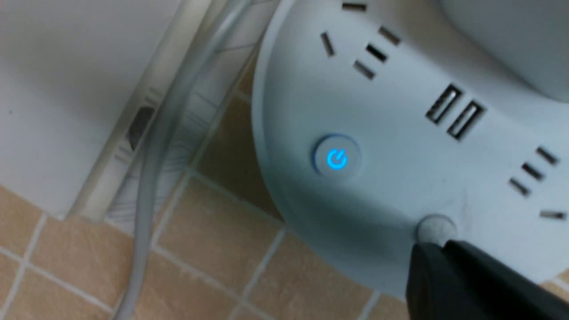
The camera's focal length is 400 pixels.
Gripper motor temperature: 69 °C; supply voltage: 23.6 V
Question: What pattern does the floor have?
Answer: It has a grid of brownish tiles separated by paler lines.

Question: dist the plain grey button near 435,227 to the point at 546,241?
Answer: Roughly 3.6 cm.

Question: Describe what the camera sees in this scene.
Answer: A rounded, pale grey device with two round buttons and several dark slots sits on a tiled floor, seen from above. A grey cable runs down the left side next to a pale object, and a dark shape that may be part of the gripper shows at the bottom right.

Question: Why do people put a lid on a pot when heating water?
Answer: A lid keeps heat and steam in, so the water boils sooner.

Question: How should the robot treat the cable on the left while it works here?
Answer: Avoid snagging or pulling it.

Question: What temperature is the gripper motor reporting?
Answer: The gripper motor is reporting 69 °C.

